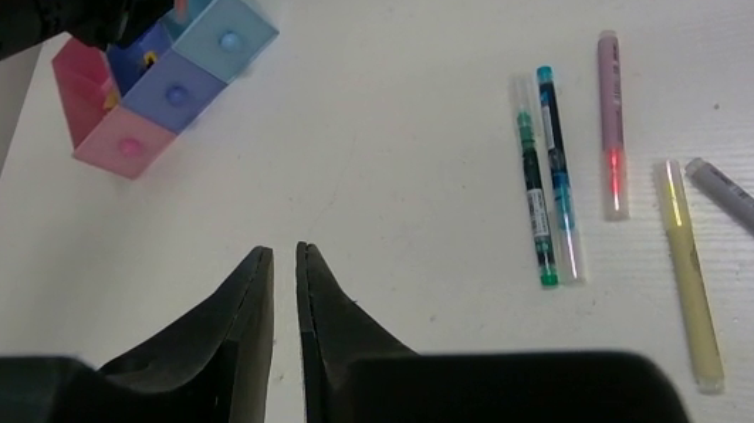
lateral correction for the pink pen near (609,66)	right
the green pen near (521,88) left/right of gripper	right
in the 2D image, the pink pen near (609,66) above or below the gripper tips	above
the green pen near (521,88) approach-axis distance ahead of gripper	0.210 m
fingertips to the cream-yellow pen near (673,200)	0.253 m
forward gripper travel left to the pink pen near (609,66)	0.192 m
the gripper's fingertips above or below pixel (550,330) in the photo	above
